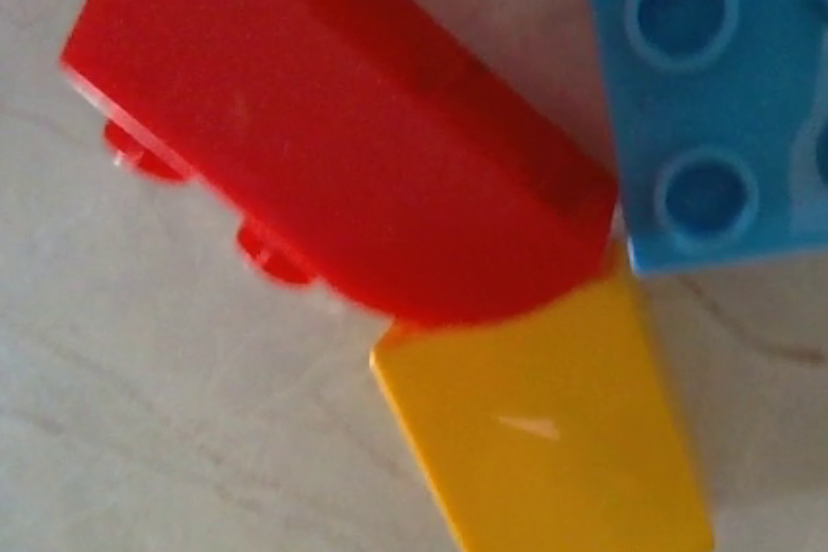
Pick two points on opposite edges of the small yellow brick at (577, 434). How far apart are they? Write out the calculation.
Physical size ≈ 3.2 cm
Opposite edges: (430, 488), (671, 400)
Apparent size = √((671 − 430)² + (488 − 400)²) = 257 px
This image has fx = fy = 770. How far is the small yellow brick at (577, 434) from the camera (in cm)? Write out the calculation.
Depth = focal length × physical size ÷ apparent size = 770 × 3.2 ÷ 257 = 9.6 cm
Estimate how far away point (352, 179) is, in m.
0.07
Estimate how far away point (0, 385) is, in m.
0.12
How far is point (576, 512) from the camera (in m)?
0.09
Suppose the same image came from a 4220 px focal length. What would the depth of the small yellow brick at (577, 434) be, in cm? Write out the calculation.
Depth = focal length × physical size ÷ apparent size = 4220 × 3.2 ÷ 257 = 52.5 cm
